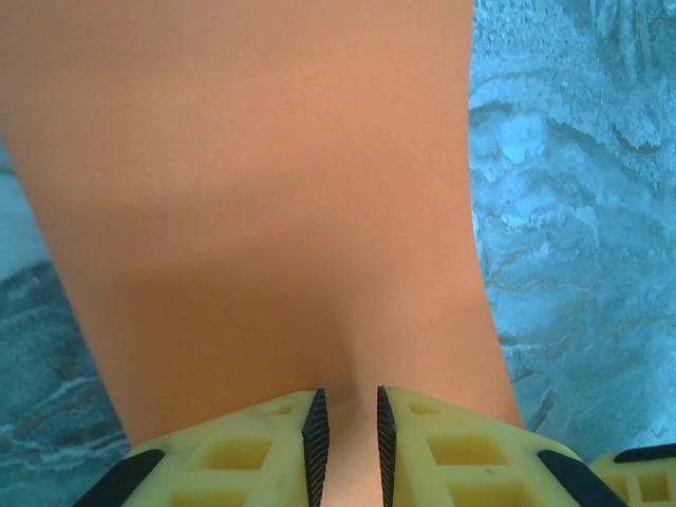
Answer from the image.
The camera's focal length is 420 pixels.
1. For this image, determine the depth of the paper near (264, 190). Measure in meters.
About 0.085 m.
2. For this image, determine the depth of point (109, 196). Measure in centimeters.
About 7.1 cm.
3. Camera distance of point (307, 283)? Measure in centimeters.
About 9.1 cm.
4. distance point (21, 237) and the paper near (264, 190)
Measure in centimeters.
About 4.2 cm.
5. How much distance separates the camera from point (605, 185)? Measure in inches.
About 6.2 in.
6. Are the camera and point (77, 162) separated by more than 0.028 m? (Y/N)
Y.
